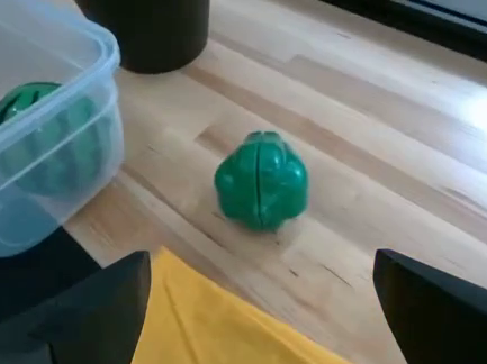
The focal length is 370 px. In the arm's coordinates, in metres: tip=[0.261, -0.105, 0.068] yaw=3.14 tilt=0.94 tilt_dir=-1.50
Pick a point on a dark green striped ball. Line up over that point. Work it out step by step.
Dark green striped ball: at (51, 146)
Going straight down, the gripper lands at: (270, 324)
Error right in the image ~ -0.094 m
Error up in the image ~ 0.066 m
Image right, in the arm's axes = (cos(yaw), sin(yaw)) = (cos(3.14), sin(3.14)) = (-1.000, 0.002)
Image up, in the arm's axes = (-sin(yaw), cos(yaw)) = (-0.002, -1.000)
Move = error right * image right + error up * image up = -0.094 * (-1.000, 0.002) + 0.066 * (-0.002, -1.000) = (0.094, -0.066) m
Target = tip + move = (0.261, -0.105) + (0.094, -0.066) = (0.355, -0.171) m
Distance to move = sqrt(0.094**2 + (-0.066)**2) = 0.115 m
Lined up already (within 0.02 m)? 0.115 >= 0.02, so no
